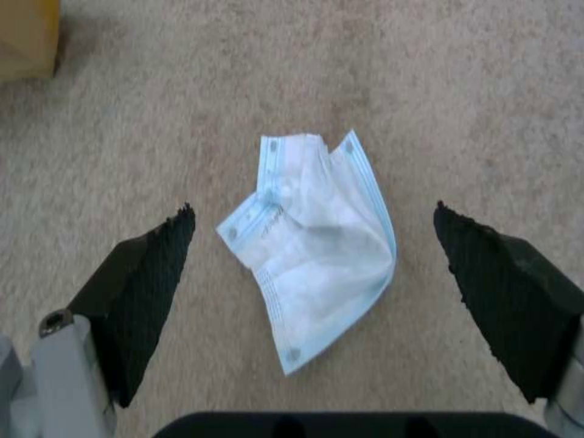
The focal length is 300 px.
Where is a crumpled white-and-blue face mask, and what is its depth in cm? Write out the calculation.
Pixel: (316, 244)
Edges: (248, 268), (385, 204)
Size in the image = √((385 − 248)² + (268 − 204)²) = 151 px
Physical size ≈ 9.3 cm
Distance from the camera = focal length × physical size ÷ size in the image = 300 × 9.3 ÷ 151 = 18.5 cm
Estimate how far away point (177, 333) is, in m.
0.180
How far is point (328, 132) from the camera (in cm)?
22.3
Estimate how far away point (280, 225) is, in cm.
18.9
